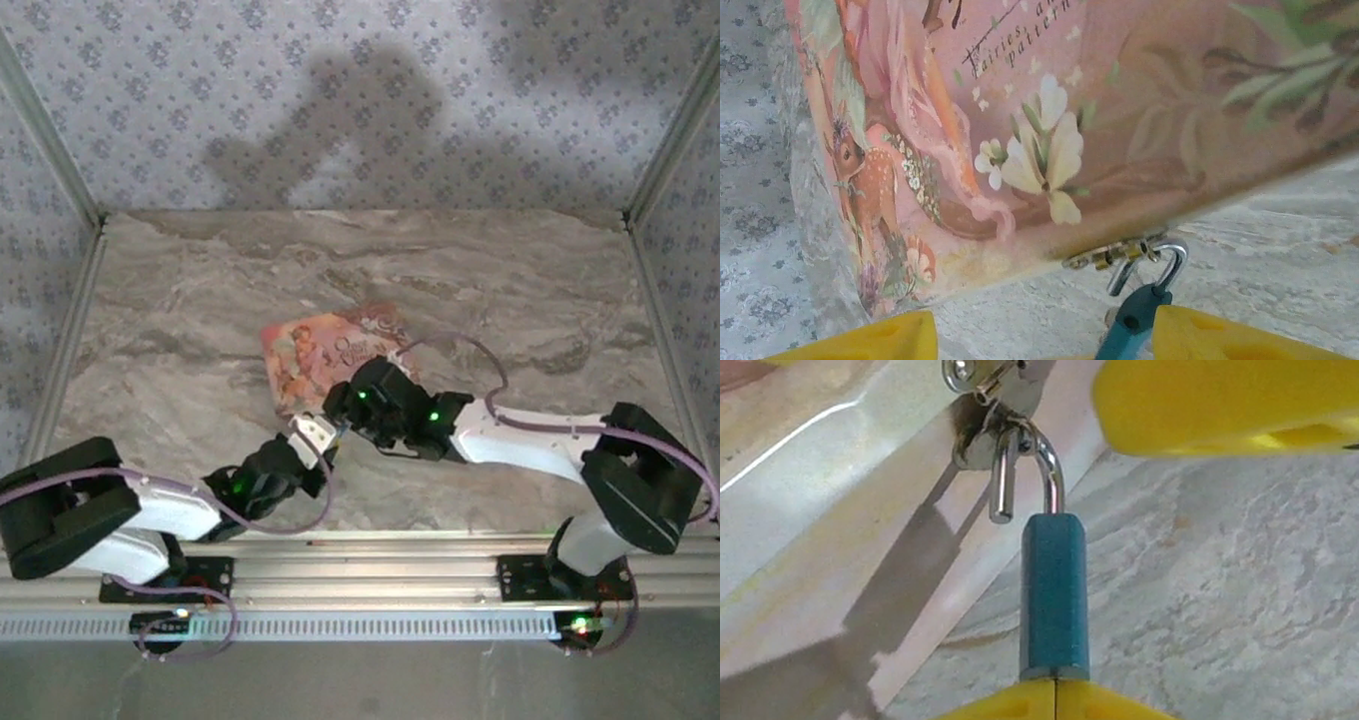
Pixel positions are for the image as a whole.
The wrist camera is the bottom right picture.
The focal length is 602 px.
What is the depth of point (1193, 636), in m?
0.146
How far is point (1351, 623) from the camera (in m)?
0.146
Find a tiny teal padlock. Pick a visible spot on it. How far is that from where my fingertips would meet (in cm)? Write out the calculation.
Where the fingertips would meet: pixel (1054, 718), depth ≈ 9.3 cm
Tiny teal padlock: pixel (1054, 592), depth ≈ 9.6 cm
Ahead = object depth − fingertip depth = 9.6 − 9.3 = 0.3 cm
Right of the fingertips ≈ 0.0 cm
Down from the fingertips ≈ -1.9 cm
Total distance = √(ahead² + right² + down²) = √(0.3² + 0.0² + (-1.9)²) = 1.9 cm
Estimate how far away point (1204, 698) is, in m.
0.137
